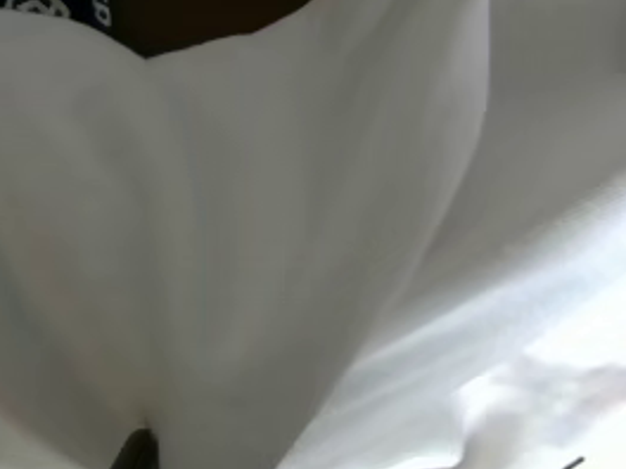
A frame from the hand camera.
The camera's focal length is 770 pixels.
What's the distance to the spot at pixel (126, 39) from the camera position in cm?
From the viewpoint of this photo, the spot at pixel (126, 39) is 18.9 centimeters away.

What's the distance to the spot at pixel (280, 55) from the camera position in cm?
From the viewpoint of this photo, the spot at pixel (280, 55) is 18.4 centimeters away.

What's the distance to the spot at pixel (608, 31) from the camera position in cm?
From the viewpoint of this photo, the spot at pixel (608, 31) is 19.3 centimeters away.

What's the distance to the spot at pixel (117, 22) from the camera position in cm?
From the viewpoint of this photo, the spot at pixel (117, 22) is 18.8 centimeters away.

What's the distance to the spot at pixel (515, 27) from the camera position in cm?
From the viewpoint of this photo, the spot at pixel (515, 27) is 18.9 centimeters away.

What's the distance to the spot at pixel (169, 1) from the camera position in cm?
From the viewpoint of this photo, the spot at pixel (169, 1) is 18.9 centimeters away.

